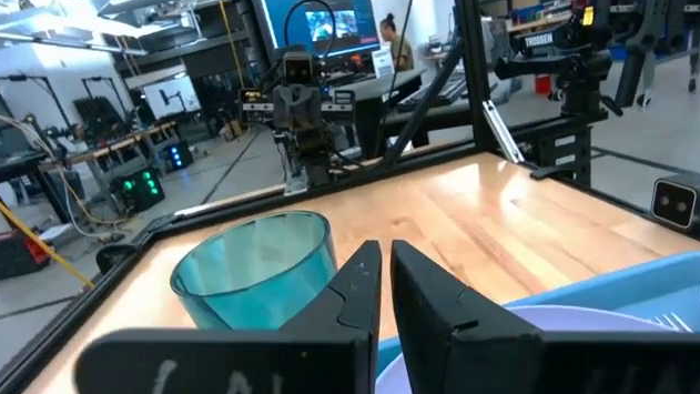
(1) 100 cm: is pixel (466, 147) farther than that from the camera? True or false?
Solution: False
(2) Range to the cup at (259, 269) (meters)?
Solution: 0.235 m
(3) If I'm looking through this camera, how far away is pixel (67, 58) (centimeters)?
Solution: 466.7 cm
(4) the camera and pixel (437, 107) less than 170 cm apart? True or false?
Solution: True
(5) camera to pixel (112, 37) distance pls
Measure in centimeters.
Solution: 479.5 cm
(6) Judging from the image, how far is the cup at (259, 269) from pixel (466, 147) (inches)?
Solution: 25.3 in
